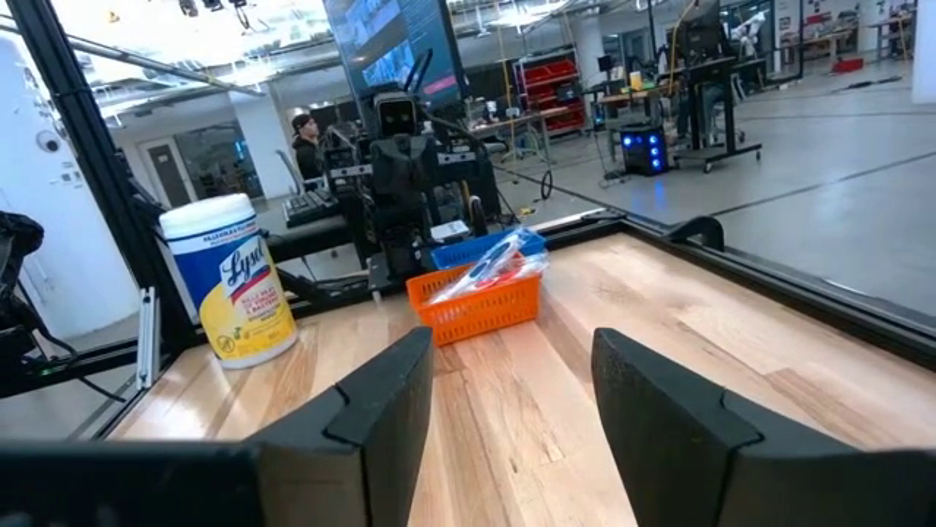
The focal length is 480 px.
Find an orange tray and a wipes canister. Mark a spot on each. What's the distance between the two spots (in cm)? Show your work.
Orange tray: at (483, 312), depth ≈ 52.8 cm
Wipes canister: at (212, 236), depth ≈ 55.7 cm
Gap across the image ≈ 32.9 cm
Depth gap = 55.7 − 52.8 = 2.9 cm
Straight-line distance = √(gap across the image² + depth gap²) = √(32.9² + 2.9²) = 33.0 cm
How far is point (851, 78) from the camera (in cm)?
534.9
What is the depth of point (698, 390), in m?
0.074
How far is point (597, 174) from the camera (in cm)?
507.3
